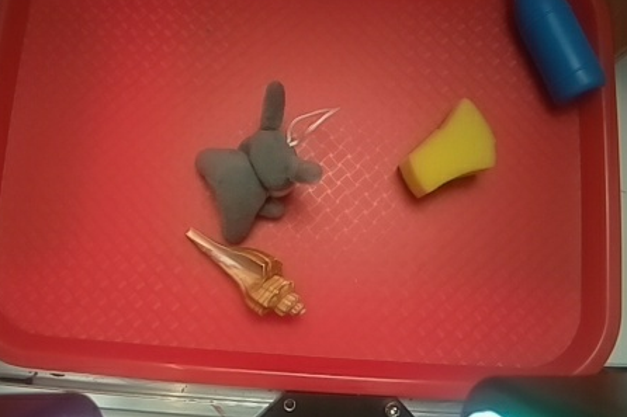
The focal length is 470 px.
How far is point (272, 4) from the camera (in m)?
0.305
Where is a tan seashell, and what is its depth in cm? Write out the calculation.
Location: (250, 274)
Endpoints: (235, 281), (267, 253)
Span in the image = √((267 - 235)² + (281 - 253)²) = 43 px
Actual span ≈ 2.5 cm
Depth = focal length × actual span / span in the image = 470 × 2.5 / 43 = 27.3 cm
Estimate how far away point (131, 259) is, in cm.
29.1
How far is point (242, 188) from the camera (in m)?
0.262
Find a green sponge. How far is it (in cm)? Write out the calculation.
Location: (449, 152)
Endpoints: (414, 196), (486, 123)
Span in the image = √((486 - 414)² + (196 - 123)²) = 103 px
Actual span ≈ 6.0 cm
Depth = focal length × actual span / span in the image = 470 × 6.0 / 103 = 27.4 cm
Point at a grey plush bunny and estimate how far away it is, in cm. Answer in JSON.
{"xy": [255, 167], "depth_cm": 25.9}
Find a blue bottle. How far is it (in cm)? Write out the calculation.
Location: (551, 28)
Endpoints: (518, 35), (571, 9)
Span in the image = √((571 - 518)² + (35 - 9)²) = 59 px
Actual span ≈ 3.4 cm
Depth = focal length × actual span / span in the image = 470 × 3.4 / 59 = 27.1 cm
